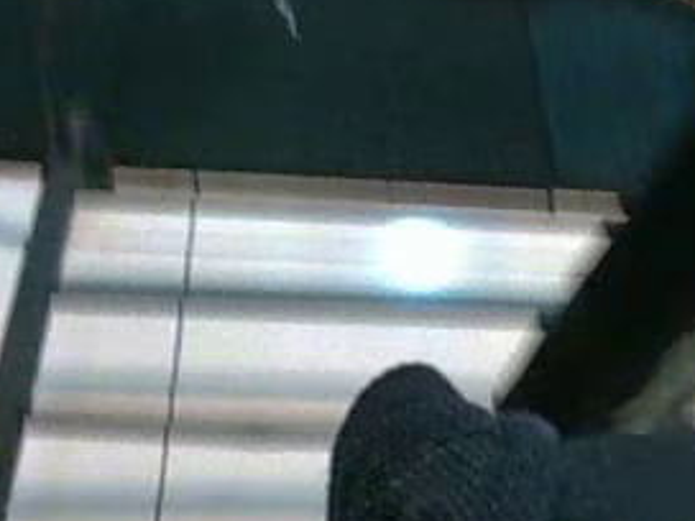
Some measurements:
Of the surface at <629, 501> and the surface at <302, 251>, the camera is closer to the surface at <629, 501>.
With the surface at <34, 254> set to zero depth, the surface at <159, 169> sits at 24 cm.
The distance from the camera to the surface at <448, 471> comes out to 9 cm.
Seen from the camera, the surface at <532, 504> lies at a depth of 9 cm.
